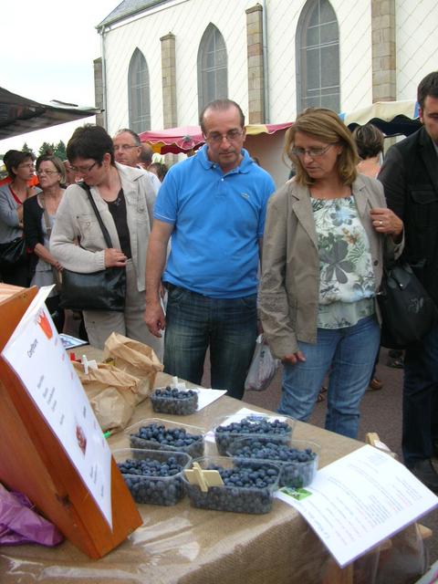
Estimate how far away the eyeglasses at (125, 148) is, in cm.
362.0
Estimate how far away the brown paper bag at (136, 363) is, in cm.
166.5
